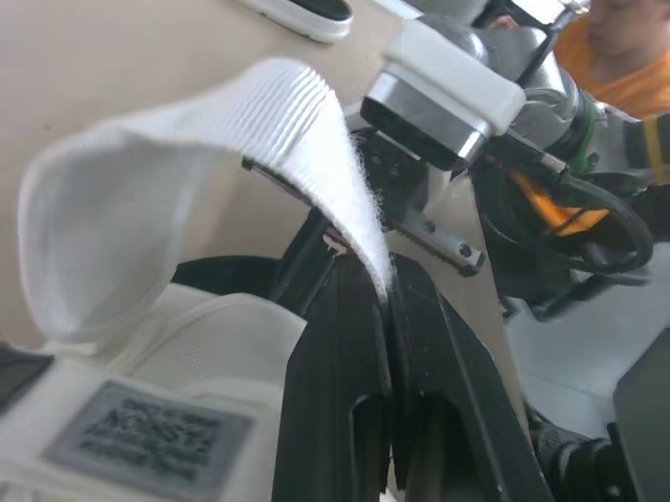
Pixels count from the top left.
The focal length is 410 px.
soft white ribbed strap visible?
yes

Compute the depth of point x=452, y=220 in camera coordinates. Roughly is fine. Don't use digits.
thirty-three centimetres

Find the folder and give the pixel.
no folder visible

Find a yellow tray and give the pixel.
no yellow tray in this image

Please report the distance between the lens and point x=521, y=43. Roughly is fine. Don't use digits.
twenty-four centimetres

